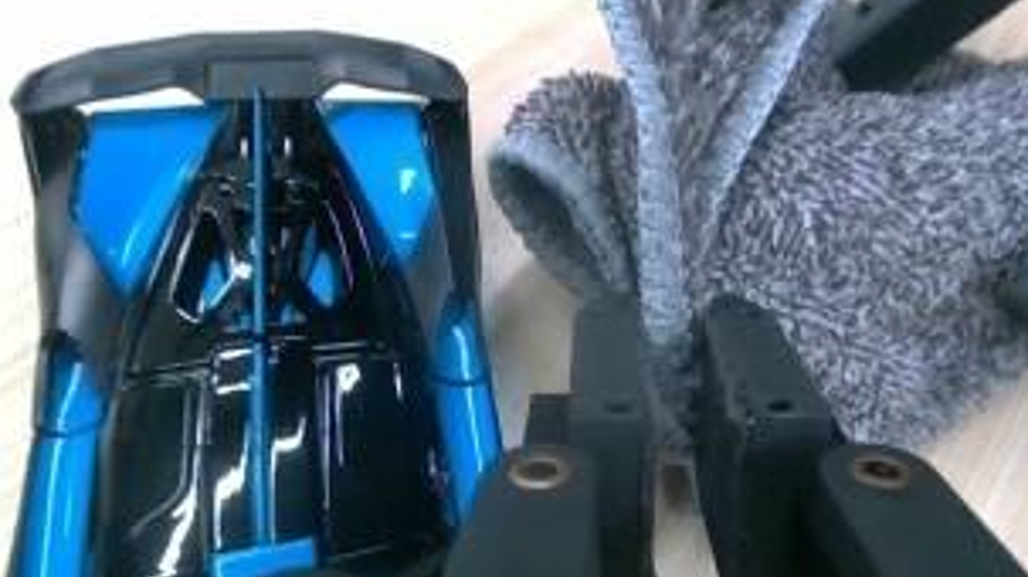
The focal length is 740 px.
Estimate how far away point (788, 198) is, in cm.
10.7
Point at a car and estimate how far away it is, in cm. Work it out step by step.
Location: (266, 419)
Endpoints: (37, 367), (488, 386)
Span in pixels = sqrt((488 - 37)**2 + (386 - 367)**2) = 451 px
Real span ~ 6.2 cm
Distance = focal length * real span / span in pixels = 740 * 6.2 / 451 = 10.2 cm
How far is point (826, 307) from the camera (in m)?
0.114
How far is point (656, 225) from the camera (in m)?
0.095
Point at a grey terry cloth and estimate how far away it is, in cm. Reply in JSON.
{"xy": [703, 178], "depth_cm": 10.1}
